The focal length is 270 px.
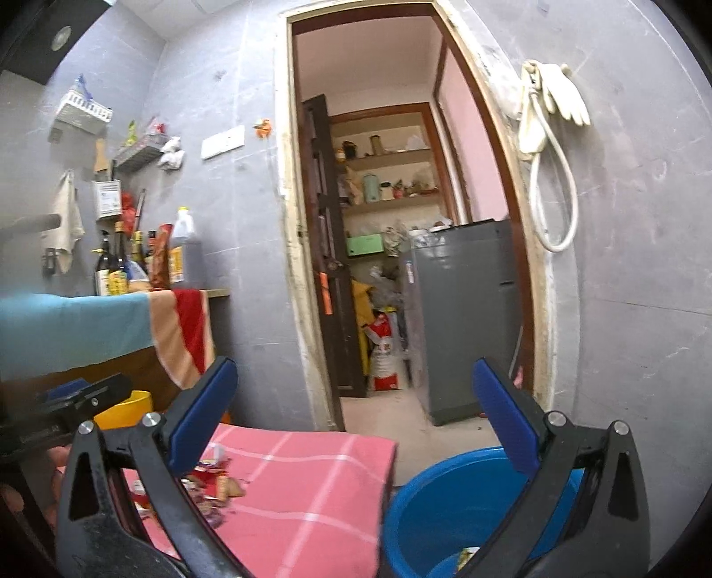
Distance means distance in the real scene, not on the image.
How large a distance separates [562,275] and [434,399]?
72.9cm

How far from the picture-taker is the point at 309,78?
67.36 inches

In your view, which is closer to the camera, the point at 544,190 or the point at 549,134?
the point at 549,134

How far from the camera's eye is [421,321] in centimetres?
108.6

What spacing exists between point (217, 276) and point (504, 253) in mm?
1099

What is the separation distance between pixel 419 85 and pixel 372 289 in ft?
5.91

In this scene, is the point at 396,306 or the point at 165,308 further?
the point at 396,306

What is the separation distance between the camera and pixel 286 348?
2.490 feet

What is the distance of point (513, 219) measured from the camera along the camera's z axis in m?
0.76

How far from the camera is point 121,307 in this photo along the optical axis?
0.37 meters

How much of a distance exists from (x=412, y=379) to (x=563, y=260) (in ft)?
3.53

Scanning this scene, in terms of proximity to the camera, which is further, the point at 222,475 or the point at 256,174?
the point at 256,174

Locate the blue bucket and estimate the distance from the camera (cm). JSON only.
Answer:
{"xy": [445, 503], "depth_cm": 31.1}

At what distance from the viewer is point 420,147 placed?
189.8cm

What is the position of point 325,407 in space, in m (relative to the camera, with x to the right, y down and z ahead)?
(-0.079, 0.378, 0.764)

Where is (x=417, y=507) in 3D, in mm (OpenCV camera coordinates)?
(96, 325, 286)

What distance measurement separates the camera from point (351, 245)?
6.094 feet

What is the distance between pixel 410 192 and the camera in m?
1.97
